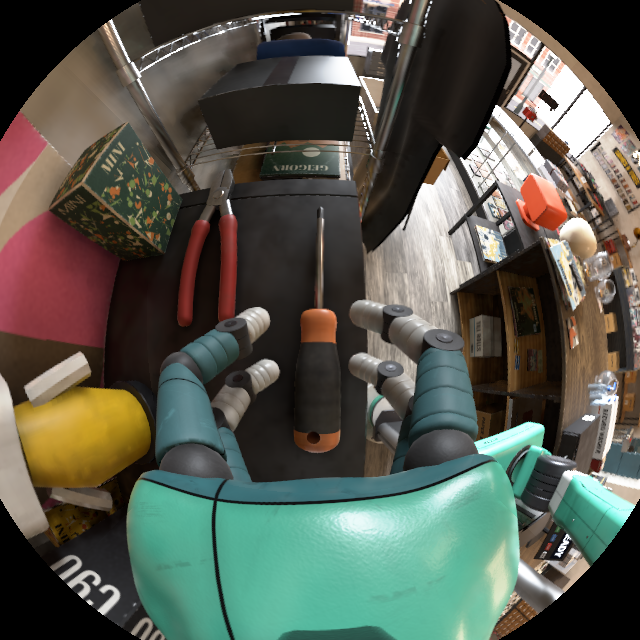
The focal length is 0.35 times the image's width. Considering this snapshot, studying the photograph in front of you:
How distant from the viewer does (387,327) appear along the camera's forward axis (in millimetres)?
106

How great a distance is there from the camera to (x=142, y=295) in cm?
17.6

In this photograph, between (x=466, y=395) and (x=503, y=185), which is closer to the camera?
(x=466, y=395)

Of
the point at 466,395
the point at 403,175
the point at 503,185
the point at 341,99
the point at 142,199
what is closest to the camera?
the point at 466,395

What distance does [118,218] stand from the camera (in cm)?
11.1

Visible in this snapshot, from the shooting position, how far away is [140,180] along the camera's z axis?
121 millimetres

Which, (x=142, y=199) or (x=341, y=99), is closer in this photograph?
(x=142, y=199)

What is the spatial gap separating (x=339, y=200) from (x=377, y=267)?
152.5cm

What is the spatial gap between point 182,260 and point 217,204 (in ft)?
0.214

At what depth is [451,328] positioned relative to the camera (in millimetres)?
1560

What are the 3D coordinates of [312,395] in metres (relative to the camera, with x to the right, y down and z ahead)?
(-0.005, 0.048, 0.136)

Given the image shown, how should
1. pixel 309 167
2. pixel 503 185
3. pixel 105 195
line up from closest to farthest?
pixel 105 195 < pixel 309 167 < pixel 503 185

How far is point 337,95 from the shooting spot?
24.6 cm

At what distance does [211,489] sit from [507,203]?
172.4 centimetres

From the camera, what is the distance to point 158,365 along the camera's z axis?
164 mm

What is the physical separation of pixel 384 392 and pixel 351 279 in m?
0.101

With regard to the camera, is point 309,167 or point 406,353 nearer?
point 406,353

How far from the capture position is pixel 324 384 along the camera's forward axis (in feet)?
0.450

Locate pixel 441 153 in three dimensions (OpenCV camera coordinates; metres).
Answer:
(0.735, -1.007, 0.923)

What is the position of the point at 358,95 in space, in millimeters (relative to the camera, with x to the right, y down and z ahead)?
(68, -399, 242)

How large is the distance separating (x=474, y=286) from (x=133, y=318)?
1.826 m

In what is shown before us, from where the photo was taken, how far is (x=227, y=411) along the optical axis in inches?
3.85

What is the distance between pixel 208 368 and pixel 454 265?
6.800ft
